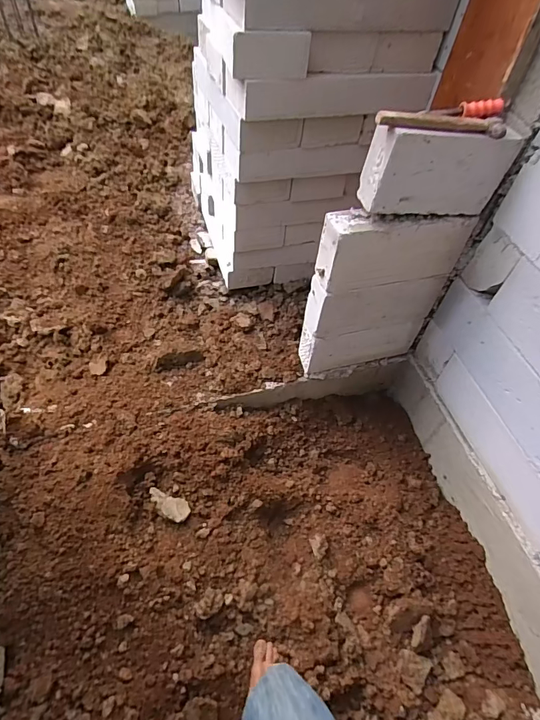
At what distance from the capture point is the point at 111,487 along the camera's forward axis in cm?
112.1

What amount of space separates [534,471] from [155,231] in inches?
59.91

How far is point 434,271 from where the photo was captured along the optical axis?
114.7cm

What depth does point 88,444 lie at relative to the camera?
3.930 feet

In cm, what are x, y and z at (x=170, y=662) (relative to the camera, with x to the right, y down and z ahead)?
(-23.7, 72.2, 98.6)

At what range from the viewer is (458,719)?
1015 millimetres

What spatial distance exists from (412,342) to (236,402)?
0.626 m

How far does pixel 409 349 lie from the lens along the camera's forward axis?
1.422 m

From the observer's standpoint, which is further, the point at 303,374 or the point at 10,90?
the point at 10,90

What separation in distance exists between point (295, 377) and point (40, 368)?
842 mm

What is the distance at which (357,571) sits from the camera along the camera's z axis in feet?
3.937

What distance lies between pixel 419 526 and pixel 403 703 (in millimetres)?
448

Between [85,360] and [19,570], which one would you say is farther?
[85,360]

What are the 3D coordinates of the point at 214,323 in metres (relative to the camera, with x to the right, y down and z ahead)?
(-0.199, -0.130, 1.479)

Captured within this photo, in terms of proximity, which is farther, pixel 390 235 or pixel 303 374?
pixel 303 374

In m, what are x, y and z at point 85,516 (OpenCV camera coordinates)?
(-0.486, 0.413, 1.088)

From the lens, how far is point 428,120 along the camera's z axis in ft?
2.710

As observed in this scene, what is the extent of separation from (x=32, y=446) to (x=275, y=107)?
112.5 centimetres

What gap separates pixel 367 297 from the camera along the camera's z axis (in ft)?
3.846

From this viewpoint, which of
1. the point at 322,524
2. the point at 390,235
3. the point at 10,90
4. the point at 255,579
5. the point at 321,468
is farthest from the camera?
the point at 10,90

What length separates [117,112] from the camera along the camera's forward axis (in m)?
1.923

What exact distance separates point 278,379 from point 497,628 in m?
0.942

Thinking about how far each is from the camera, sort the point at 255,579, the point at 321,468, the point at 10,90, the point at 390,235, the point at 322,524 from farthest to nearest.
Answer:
the point at 10,90 > the point at 321,468 > the point at 322,524 > the point at 255,579 > the point at 390,235
